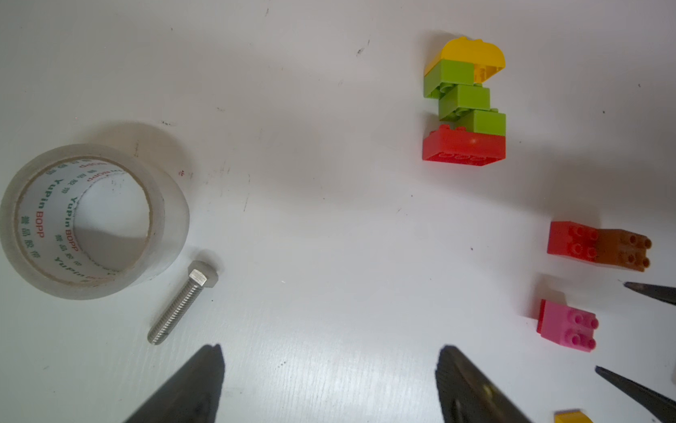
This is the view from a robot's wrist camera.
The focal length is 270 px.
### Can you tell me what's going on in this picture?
A white surface seen from a gripper's camera holds a roll of clear tape, a metal bolt and several colourful toy bricks, some of them stacked together.

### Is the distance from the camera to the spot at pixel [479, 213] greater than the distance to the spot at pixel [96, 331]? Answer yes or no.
Yes.

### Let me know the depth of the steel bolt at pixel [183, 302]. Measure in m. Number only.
0.208

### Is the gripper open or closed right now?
Open

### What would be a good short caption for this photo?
Tape, bolt and toy bricks on a white table

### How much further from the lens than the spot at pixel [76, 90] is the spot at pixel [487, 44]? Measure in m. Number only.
0.037

